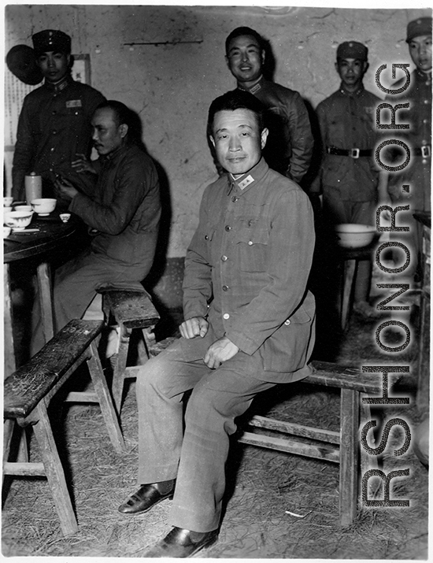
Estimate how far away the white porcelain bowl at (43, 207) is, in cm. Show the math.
Edge pixels: (31, 205), (56, 205)
True size ≈ 14.8 cm
Apparent size = 56 - 31 = 25 px
Focal length ≈ 600 px
Distance = focal length · true size / apparent size = 600 · 14.8 / 25 = 355.2 cm
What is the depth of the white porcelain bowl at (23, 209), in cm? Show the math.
Edge pixels: (14, 208), (32, 208)
True size ≈ 10.3 cm
Apparent size = 32 - 14 = 18 px
Distance = focal length · true size / apparent size = 600 · 10.3 / 18 = 343.3 cm
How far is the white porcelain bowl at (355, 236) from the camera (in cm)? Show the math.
Edge pixels: (336, 231), (376, 231)
True size ≈ 30.8 cm
Apparent size = 376 - 336 = 40 px
Distance = focal length · true size / apparent size = 600 · 30.8 / 40 = 462.0 cm
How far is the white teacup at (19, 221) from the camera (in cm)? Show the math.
Edge pixels: (5, 220), (31, 220)
True size ≈ 13.3 cm
Apparent size = 31 - 5 = 26 px
Distance = focal length · true size / apparent size = 600 · 13.3 / 26 = 306.9 cm
